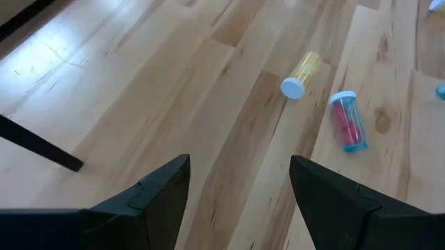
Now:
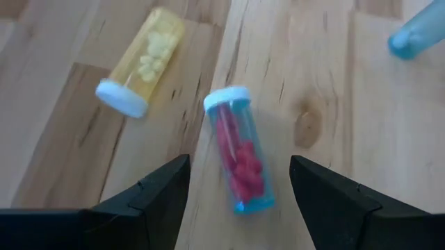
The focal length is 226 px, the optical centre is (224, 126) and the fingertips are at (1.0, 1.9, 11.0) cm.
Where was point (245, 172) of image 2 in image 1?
[352, 131]
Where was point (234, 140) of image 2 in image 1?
[346, 117]
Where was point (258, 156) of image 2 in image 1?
[358, 127]
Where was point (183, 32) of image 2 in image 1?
[319, 65]
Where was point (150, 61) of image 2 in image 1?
[302, 75]
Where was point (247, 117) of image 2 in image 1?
[351, 110]
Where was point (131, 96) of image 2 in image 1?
[301, 86]
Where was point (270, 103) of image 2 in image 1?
[362, 108]
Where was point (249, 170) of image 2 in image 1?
[354, 130]
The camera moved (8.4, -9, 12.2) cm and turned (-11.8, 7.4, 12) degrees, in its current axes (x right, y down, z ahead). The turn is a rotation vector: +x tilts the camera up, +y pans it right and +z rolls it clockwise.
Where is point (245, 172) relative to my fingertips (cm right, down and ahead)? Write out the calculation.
In image 1: (352, 131)
Lens distortion: small
Without the rotation = (352, 131) rotated by (11.8, -7.4, -12) degrees = (312, 62)
Shift in y = 62 - 172 = -110 px
Pixels from centre = 62 - 126 = -64 px
Depth = (focal length · move down - pixels from centre · move ahead) / shift = (226 · (-9) - (-64) · 12.2) / (-110) = (-2034 - (-780.8)) / (-110) = -1253.2 / (-110) = 11.4 cm
Right of the camera = (x - centre x) · depth / focal length = (245 - 224) · 11.4 / 226 = 1.1 cm
Down from the camera = (y - centre y) · depth / focal length = (172 - 126) · 11.4 / 226 = 2.3 cm
From the fingertips = (right, down, depth) - fingertips = (1.1, 2.3, 11.4) - (1.0, 1.9, 11.0) = (0.1, 0.4, 0.4) cm
Between the fingers? yes
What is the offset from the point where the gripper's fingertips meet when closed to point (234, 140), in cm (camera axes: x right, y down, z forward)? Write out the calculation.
In image 1: (346, 117)
Lens distortion: small
Without the rotation = (346, 117) rotated by (11.8, -7.4, -12) degrees = (306, 49)
Shift in y = 49 - 140 = -91 px
Pixels from centre = 49 - 126 = -77 px
Depth = (focal length · move down - pixels from centre · move ahead) / shift = (226 · (-9) - (-77) · 12.2) / (-91) = (-2034 - (-939.4)) / (-91) = -1094.6 / (-91) = 12.0 cm
Right of the camera = (x - centre x) · depth / focal length = (234 - 224) · 12.0 / 226 = 0.5 cm
Down from the camera = (y - centre y) · depth / focal length = (140 - 126) · 12.0 / 226 = 0.7 cm
From the fingertips = (right, down, depth) - fingertips = (0.5, 0.7, 12.0) - (1.0, 1.9, 11.0) = (-0.5, -1.2, 1.0) cm
Between the fingers? maybe
